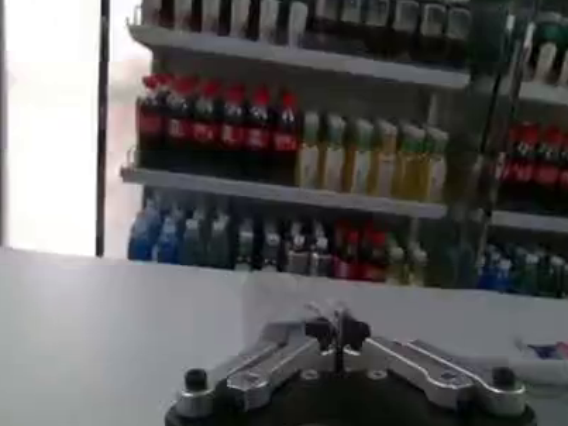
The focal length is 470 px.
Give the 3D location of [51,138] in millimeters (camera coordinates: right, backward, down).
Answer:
(-917, -1878, -292)

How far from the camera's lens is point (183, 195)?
149.8 cm

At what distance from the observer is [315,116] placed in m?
1.26

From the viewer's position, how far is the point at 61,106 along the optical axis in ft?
6.07

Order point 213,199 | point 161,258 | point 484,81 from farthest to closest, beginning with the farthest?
point 213,199
point 161,258
point 484,81

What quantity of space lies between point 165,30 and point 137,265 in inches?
33.67

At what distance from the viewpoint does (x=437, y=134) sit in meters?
1.27

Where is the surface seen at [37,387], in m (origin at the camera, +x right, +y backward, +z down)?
(-0.160, -0.308, 0.113)

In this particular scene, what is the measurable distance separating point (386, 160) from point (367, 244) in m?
0.25

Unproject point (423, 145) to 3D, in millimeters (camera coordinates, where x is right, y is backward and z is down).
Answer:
(390, -1282, -187)

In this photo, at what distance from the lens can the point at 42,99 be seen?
6.046 ft

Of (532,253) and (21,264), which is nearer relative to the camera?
(21,264)

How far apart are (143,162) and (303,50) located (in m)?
0.52

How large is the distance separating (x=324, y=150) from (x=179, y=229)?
457mm

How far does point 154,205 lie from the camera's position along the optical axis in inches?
57.71

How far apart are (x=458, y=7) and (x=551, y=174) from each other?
53.5cm

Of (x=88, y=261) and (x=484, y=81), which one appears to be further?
(x=484, y=81)

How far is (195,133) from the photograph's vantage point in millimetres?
1234

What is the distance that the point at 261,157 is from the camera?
1.27m

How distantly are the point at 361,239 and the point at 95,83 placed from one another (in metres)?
1.21

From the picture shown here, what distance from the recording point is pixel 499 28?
3.601ft

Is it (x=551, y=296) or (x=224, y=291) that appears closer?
(x=224, y=291)

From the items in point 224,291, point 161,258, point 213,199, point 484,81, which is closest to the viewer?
point 224,291
